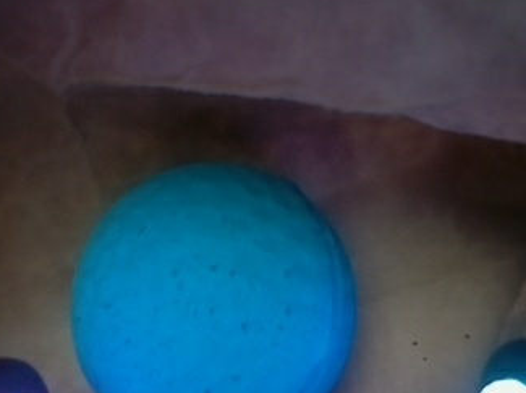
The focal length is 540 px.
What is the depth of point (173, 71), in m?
0.061
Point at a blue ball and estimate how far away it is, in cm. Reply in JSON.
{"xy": [214, 296], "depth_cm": 6.3}
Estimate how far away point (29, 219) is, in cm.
8.9
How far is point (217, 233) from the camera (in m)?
0.066
